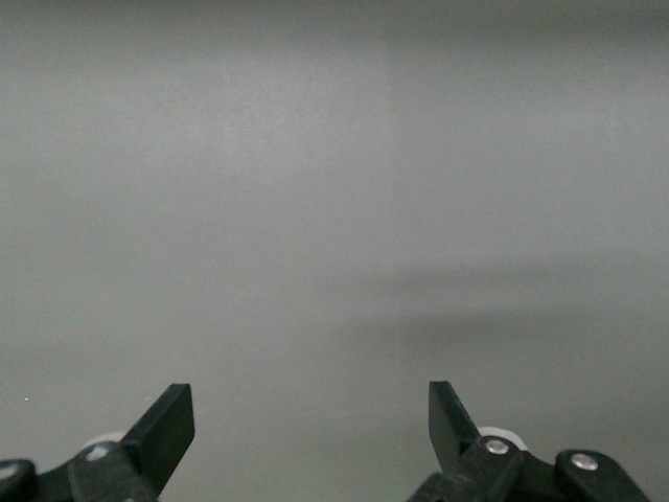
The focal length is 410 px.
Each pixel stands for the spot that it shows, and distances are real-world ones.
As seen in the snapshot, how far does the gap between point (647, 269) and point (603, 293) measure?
6.6 cm

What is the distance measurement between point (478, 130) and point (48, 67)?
1.866 feet

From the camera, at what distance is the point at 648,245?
21.72 inches

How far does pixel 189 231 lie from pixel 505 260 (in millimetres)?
440

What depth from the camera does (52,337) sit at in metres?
0.593

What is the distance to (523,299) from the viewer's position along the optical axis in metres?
0.569

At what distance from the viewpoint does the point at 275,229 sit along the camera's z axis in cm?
55.9

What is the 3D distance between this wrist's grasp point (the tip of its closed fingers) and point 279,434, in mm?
502

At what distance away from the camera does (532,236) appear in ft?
1.814

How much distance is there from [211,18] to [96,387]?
21.62 inches

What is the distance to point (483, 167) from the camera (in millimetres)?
538

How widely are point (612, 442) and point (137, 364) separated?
721mm

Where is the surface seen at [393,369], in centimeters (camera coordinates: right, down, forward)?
(8.1, 16.7, 59.1)

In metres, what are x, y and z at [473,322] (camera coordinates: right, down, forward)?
(0.193, 0.096, 0.576)

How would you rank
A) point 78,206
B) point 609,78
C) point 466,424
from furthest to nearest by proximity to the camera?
point 78,206 > point 609,78 > point 466,424

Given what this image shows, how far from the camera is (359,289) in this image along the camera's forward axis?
0.571 m

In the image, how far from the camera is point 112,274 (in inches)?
22.63

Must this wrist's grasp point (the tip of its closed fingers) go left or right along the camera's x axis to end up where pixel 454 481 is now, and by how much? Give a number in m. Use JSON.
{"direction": "right", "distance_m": 0.035}

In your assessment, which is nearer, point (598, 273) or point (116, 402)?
point (598, 273)

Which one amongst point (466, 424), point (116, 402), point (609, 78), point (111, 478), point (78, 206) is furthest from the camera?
point (116, 402)

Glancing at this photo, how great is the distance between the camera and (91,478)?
3.73 inches

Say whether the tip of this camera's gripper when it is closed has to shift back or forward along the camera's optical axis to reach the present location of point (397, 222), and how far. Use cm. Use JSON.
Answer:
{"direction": "forward", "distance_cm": 38.9}

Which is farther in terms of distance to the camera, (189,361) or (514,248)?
(189,361)

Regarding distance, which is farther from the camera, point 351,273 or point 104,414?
point 104,414

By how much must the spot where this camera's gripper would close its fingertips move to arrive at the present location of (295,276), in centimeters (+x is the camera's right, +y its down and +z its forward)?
(-4.9, -3.3, 40.6)

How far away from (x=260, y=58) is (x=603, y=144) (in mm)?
463

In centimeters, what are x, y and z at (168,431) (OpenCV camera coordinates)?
(-5.4, 5.7, 12.9)
